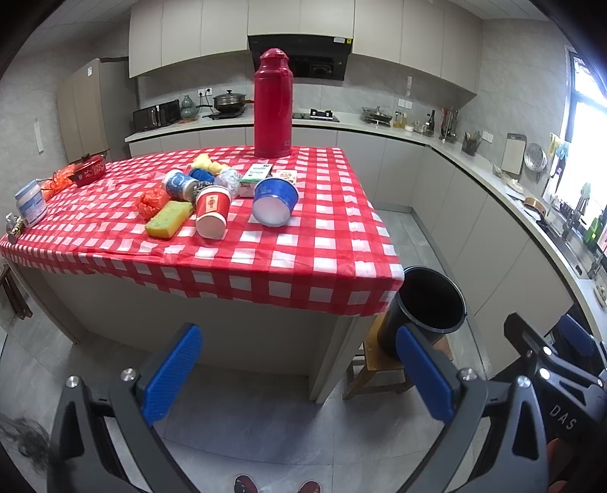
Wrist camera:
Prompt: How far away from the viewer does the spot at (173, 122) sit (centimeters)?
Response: 191.3cm.

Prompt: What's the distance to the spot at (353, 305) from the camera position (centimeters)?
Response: 36.7cm.

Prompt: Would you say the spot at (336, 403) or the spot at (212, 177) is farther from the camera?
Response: The spot at (336, 403).

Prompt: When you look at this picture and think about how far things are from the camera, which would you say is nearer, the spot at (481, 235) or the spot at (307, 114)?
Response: The spot at (481, 235).

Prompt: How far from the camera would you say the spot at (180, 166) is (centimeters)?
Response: 68.1cm.

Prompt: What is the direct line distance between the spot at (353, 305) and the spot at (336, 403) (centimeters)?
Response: 82.8cm.

